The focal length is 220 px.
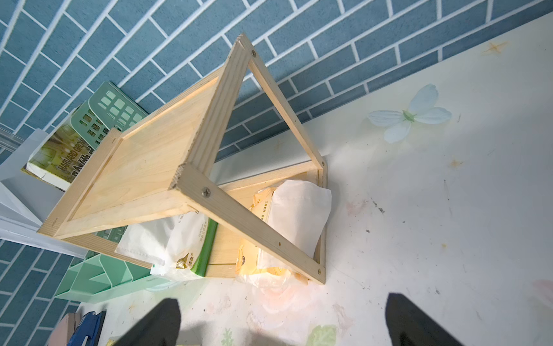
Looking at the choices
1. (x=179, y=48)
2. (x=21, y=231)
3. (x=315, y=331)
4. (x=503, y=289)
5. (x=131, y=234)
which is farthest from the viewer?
(x=21, y=231)

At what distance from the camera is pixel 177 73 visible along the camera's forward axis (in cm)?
46.1

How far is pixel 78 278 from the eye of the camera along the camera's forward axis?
0.506 meters

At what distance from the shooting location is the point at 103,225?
0.712 feet

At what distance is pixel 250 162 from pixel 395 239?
1.134ft

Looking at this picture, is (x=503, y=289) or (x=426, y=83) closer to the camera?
(x=503, y=289)

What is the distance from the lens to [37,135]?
1.812 ft

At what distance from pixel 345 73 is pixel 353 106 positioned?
0.060 meters

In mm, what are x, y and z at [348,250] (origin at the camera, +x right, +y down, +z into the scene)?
(97, 98, 292)

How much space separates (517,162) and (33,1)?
744mm

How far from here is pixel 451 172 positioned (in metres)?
0.276

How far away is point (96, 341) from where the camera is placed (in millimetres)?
483

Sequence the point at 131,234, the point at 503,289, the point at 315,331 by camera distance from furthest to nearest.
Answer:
the point at 131,234, the point at 315,331, the point at 503,289

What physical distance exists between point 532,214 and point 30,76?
88.4cm

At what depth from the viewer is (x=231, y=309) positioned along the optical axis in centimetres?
34.0

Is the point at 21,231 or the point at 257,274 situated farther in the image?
the point at 21,231

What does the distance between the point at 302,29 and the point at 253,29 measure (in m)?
0.085

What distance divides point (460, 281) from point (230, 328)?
0.302 metres

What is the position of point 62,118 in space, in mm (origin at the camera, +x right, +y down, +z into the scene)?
(-568, -133, 583)

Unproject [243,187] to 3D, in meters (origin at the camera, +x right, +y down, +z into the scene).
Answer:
(-0.068, 0.030, 0.449)

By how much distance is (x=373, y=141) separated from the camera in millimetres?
363

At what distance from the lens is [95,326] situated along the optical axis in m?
0.499

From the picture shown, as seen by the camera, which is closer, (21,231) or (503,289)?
(503,289)
